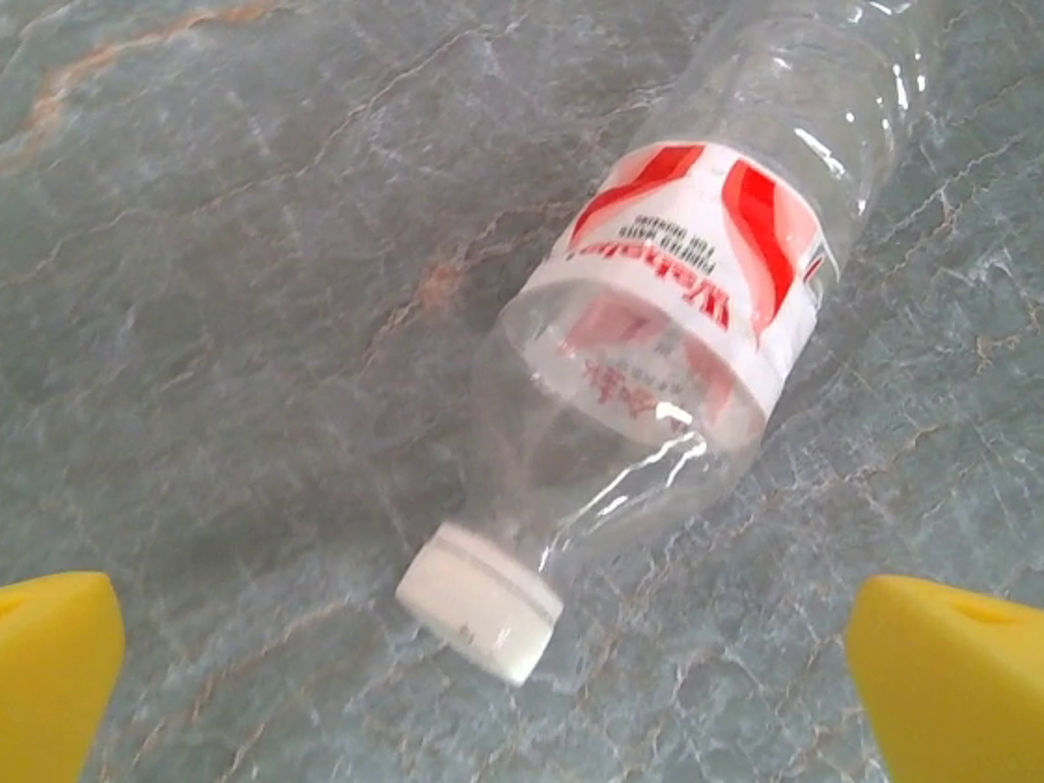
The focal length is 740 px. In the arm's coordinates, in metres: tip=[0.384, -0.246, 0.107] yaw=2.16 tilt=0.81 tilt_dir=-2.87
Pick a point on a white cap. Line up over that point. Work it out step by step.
White cap: pixel (480, 597)
Spot straight below the gripper: (398, 597)
Gap right in the picture ≈ 0.013 m
Gap up in the picture ≈ 0.000 m
Picture right, in the arm's axes = (cos(yaw), sin(yaw)) = (cos(2.16), sin(2.16)) = (-0.556, 0.831)
Picture up, in the arm's axes = (-sin(yaw), cos(yaw)) = (-0.831, -0.556)
Move = gap right × picture right + gap up × picture up = 0.013 × (-0.556, 0.831) + 0.000 × (-0.831, -0.556) = (-0.007, 0.011) m
Goal = tip + move = (0.384, -0.246) + (-0.007, 0.011) = (0.377, -0.235) m
Distance to move = √((-0.007)² + 0.011²) = 0.013 m
Lined up already (within 0.02 m)? 0.013 < 0.02, so yes
